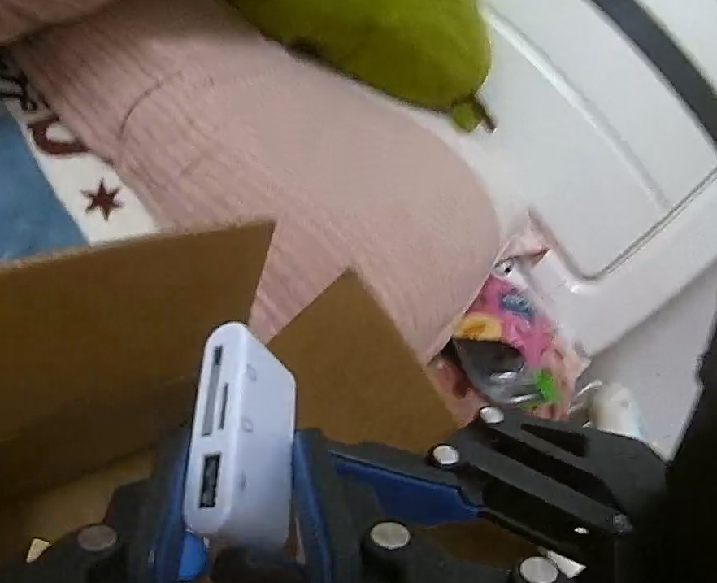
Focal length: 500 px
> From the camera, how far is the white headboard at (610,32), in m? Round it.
0.53 m.
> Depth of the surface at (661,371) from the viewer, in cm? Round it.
67 cm.
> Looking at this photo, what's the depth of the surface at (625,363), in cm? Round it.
69 cm.
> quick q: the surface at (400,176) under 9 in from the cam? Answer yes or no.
No.
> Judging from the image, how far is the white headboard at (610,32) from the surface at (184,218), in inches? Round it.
23 in.
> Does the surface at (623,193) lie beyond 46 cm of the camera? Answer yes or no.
Yes.
